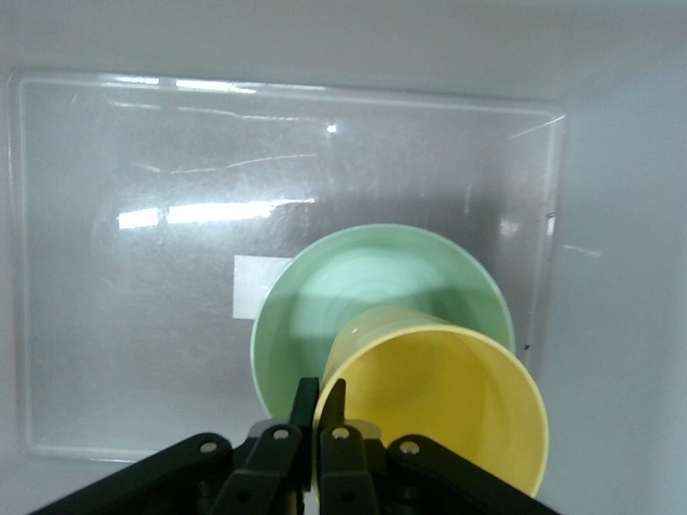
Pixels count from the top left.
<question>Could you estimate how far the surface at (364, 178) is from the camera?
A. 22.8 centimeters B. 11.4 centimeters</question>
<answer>A.</answer>
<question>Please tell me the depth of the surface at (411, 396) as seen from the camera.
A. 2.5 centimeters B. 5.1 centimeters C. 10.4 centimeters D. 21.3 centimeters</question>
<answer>D.</answer>
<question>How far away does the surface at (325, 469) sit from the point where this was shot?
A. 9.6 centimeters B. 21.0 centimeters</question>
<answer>A.</answer>
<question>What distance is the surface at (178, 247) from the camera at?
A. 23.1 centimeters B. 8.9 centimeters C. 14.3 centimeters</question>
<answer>A.</answer>
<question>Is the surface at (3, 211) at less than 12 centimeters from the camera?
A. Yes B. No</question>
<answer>B.</answer>
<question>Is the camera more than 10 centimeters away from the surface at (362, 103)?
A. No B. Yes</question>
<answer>B.</answer>
